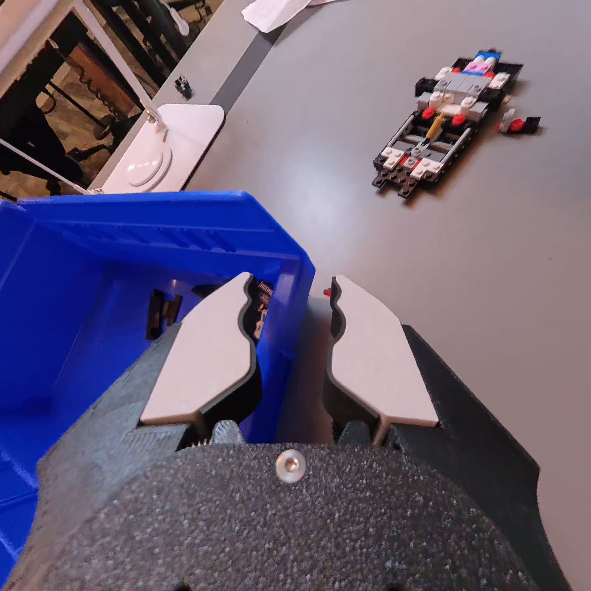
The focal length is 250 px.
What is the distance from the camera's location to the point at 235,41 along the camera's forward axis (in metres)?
0.37

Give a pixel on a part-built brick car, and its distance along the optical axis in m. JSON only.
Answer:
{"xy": [448, 124], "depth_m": 0.192}

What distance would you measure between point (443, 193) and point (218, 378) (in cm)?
20.4

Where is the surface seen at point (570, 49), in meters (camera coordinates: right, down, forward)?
(0.205, -0.184, 0.185)

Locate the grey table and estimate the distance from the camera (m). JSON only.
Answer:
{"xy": [448, 287], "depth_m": 0.167}

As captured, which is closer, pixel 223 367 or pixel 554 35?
pixel 223 367

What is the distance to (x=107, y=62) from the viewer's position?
1.33 metres

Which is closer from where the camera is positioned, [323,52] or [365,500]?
[365,500]

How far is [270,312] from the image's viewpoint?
0.500ft

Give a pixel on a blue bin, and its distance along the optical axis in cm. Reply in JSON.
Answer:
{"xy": [160, 207], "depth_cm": 15.1}

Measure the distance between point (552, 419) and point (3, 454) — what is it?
1.248 feet

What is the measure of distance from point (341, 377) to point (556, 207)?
0.632ft

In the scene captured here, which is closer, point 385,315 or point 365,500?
point 365,500

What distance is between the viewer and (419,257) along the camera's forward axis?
0.18m

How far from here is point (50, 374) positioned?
274 mm

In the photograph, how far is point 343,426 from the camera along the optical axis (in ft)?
0.24

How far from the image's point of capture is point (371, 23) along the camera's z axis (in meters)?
0.27

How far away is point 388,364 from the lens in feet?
0.25

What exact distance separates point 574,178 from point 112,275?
42.9cm

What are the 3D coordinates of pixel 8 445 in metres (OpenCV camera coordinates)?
(-0.242, 0.127, 0.210)
